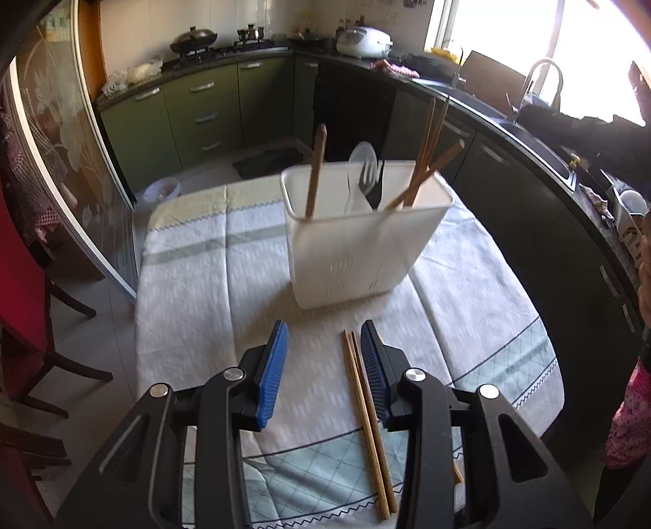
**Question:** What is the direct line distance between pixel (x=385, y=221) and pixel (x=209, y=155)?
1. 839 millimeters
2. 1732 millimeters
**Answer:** 2.

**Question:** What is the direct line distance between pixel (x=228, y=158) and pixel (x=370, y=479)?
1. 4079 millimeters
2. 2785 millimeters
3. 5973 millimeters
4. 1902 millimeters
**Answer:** 4.

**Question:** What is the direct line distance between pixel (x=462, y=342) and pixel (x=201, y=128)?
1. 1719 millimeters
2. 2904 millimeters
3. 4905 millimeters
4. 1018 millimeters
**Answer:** 1.

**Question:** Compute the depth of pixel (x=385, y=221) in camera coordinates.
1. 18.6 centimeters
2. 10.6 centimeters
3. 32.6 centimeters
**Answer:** 1.

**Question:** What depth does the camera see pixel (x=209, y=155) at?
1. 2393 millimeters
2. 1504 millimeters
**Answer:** 2.

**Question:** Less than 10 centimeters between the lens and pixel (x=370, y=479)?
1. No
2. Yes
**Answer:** 1.

